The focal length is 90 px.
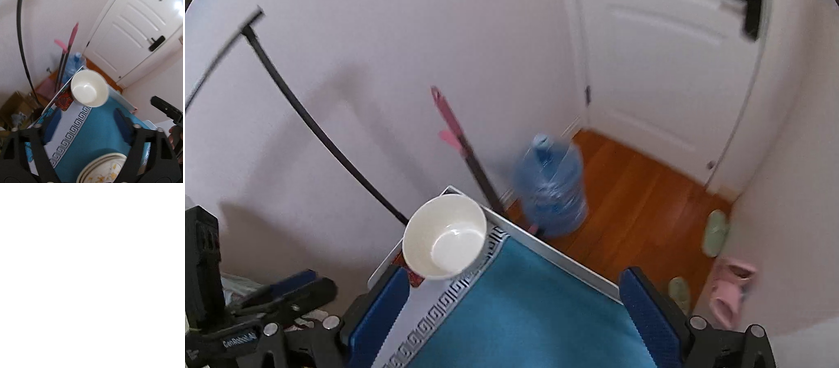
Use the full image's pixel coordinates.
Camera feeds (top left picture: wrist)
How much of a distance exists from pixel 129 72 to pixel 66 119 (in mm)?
1325

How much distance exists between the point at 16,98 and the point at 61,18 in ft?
2.719

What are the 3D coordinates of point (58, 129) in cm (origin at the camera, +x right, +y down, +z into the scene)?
(-9.4, 11.3, 22.5)

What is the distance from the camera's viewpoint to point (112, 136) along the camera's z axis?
0.282 m

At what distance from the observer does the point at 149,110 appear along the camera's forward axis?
2.199 ft

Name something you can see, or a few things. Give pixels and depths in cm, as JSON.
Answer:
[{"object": "white bowl", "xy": [89, 88], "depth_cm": 30.7}]

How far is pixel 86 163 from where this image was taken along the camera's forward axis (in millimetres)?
207

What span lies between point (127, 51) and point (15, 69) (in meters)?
1.308

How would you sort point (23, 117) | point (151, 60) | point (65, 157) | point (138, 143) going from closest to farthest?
1. point (138, 143)
2. point (65, 157)
3. point (23, 117)
4. point (151, 60)

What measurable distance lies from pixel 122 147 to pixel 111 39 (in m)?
1.255

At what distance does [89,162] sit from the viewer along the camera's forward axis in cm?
21.0

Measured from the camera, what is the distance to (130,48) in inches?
39.99

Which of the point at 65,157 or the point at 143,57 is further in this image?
the point at 143,57

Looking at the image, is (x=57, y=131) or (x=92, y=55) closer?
(x=57, y=131)

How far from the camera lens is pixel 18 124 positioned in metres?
0.604

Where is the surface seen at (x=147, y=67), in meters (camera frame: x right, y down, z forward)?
(0.825, -0.344, 1.060)

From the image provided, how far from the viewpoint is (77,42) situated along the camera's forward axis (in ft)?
3.347

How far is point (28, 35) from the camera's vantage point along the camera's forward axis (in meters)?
0.336
